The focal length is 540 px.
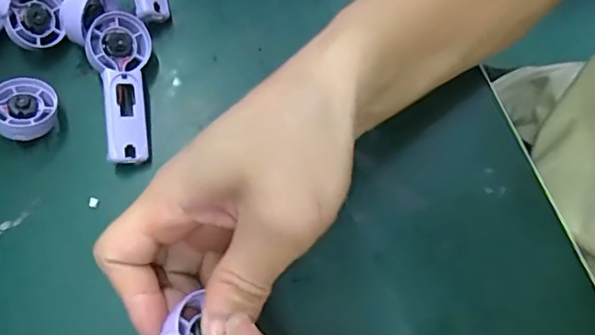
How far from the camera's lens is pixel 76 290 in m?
0.305

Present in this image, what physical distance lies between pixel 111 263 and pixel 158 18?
0.608 ft

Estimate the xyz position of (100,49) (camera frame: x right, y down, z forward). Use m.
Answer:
(-0.121, -0.072, 0.313)

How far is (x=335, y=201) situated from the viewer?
8.31 inches

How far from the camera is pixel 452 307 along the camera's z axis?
31.2cm

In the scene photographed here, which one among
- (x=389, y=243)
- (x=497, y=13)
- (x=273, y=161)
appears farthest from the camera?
(x=389, y=243)

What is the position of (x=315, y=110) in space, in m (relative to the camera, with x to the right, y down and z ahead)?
(0.006, -0.022, 0.217)

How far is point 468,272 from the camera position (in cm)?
32.0

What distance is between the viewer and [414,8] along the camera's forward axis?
0.269 m

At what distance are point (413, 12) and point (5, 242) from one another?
258mm

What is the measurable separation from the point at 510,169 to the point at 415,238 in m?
0.067

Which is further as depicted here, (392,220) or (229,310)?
(392,220)

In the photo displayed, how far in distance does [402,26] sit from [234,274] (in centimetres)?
13.7

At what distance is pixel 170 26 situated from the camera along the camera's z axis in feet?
1.144

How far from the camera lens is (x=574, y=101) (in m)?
0.386

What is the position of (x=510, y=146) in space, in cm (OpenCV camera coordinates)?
(11.6, -1.4, 33.9)

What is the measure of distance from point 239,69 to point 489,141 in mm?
149

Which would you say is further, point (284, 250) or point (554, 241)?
point (554, 241)

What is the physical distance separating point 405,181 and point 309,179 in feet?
0.444

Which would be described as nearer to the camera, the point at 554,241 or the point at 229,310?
the point at 229,310

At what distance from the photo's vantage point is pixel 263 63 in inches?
13.33

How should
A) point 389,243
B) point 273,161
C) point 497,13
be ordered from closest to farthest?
1. point 273,161
2. point 497,13
3. point 389,243

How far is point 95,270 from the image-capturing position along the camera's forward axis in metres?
0.310
